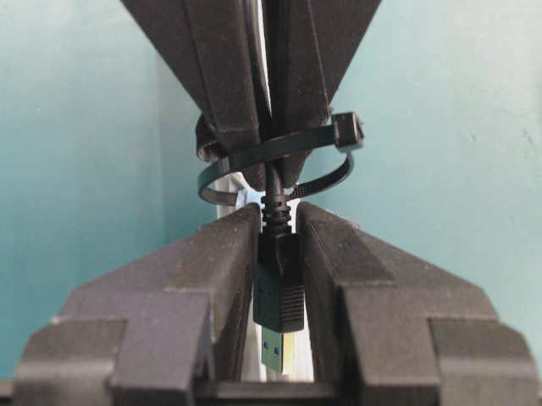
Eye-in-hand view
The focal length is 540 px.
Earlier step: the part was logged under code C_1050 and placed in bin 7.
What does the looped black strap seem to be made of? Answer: Plastic
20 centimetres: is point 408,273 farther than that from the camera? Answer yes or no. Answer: no
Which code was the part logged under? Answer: The part was logged under code C_1050.
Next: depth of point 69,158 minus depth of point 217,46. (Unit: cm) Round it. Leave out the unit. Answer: 12
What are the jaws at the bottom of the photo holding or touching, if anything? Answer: They are holding a small black piece that looks like a cable connector.
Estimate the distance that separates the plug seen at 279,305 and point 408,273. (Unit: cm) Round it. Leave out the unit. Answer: 7
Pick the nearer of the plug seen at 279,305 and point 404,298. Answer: point 404,298
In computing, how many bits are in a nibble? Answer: Four bits
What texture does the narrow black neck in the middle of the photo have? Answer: Ribbed
